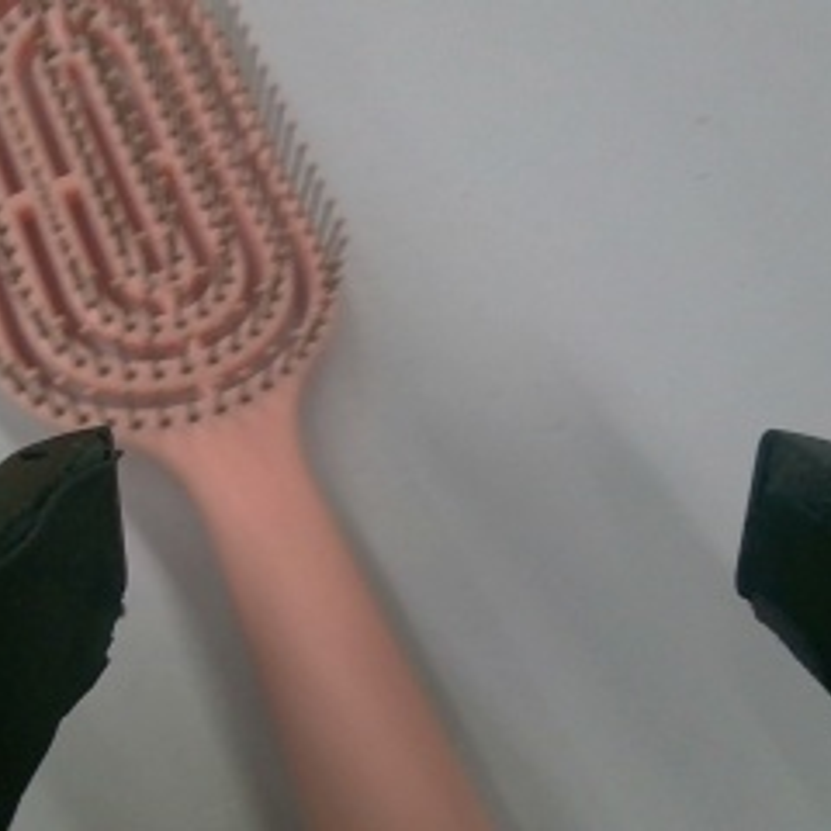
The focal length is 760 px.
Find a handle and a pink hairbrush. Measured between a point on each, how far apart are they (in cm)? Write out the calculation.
Handle: at (379, 777), depth ≈ 13.4 cm
Pink hairbrush: at (140, 233), depth ≈ 15.7 cm
Gap across the image ≈ 11.4 cm
Depth gap = 15.7 - 13.4 = 2.3 cm
Total distance = sqrt(gap across the image^2 + depth gap^2) = sqrt(11.4^2 + 2.3^2) = 11.6 cm
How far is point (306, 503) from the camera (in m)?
0.146
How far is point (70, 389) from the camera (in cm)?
14.6
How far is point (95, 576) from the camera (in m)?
0.086
